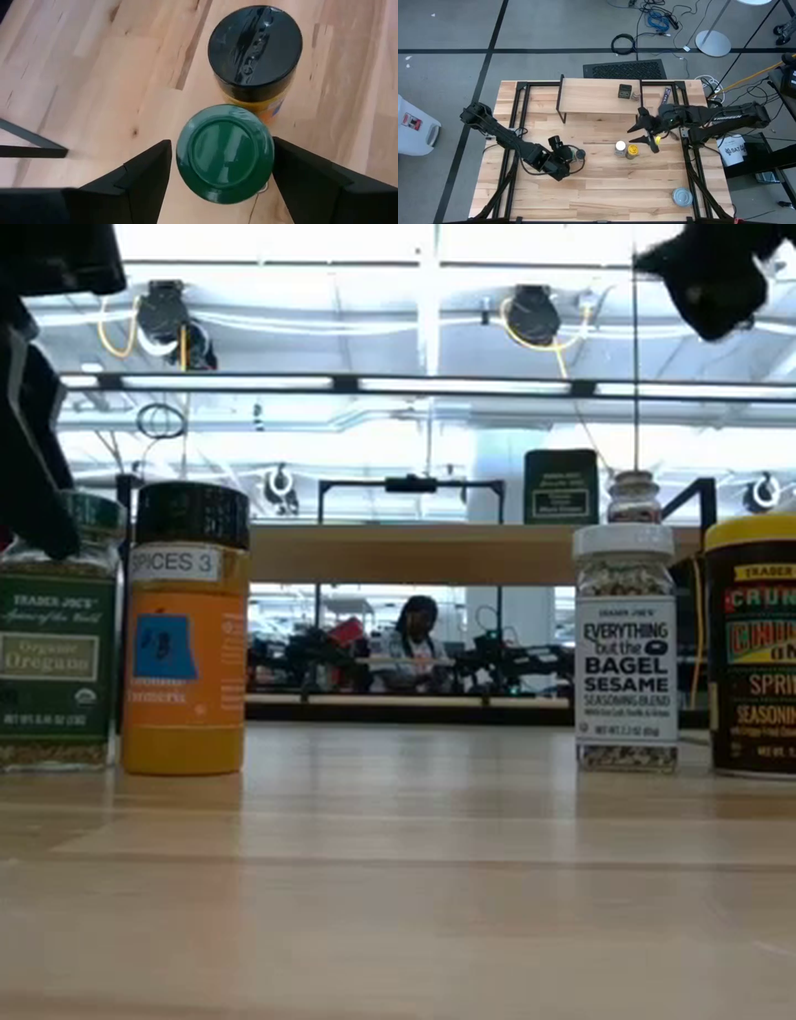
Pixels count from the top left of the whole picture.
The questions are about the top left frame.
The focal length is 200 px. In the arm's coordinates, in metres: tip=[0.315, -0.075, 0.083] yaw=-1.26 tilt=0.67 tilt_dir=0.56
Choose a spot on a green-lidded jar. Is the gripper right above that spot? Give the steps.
Green-lidded jar: pixel (225, 153)
Spot straight below the gripper: (219, 149)
Gap right in the image: about 0.005 m
Gap up in the image: about -0.005 m
Image right, in the arm's axes = (cos(yaw), sin(yaw)) = (cos(-1.26), sin(-1.26)) = (0.306, -0.952)
Image up, in the arm's axes = (-sin(yaw), cos(yaw)) = (0.952, 0.306)
Move = gap right * image right + gap up * image up = 0.005 * (0.306, -0.952) + (-0.005) * (0.952, 0.306) = (-0.003, -0.006) m
Goal = tip + move = (0.315, -0.075) + (-0.003, -0.006) = (0.312, -0.081) m
Length of the move = sqrt((-0.003)^2 + (-0.006)^2) = 0.007 m
Lined up (within 0.02 m)? 0.007 < 0.02, so yes
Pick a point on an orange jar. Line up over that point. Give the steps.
Orange jar: pixel (255, 59)
Spot straight below the gripper: (219, 149)
Gap right in the image: about 0.020 m
Gap up in the image: about 0.038 m
Image right, in the arm's axes = (cos(yaw), sin(yaw)) = (cos(-1.26), sin(-1.26)) = (0.306, -0.952)
Image up, in the arm's axes = (-sin(yaw), cos(yaw)) = (0.952, 0.306)
Move = gap right * image right + gap up * image up = 0.020 * (0.306, -0.952) + 0.038 * (0.952, 0.306) = (0.042, -0.007) m
Goal = tip + move = (0.315, -0.075) + (0.042, -0.007) = (0.357, -0.082) m
Length of the move = sqrt(0.042^2 + (-0.007)^2) = 0.043 m
Lined up already (within 0.02 m)? 0.043 >= 0.02, so no
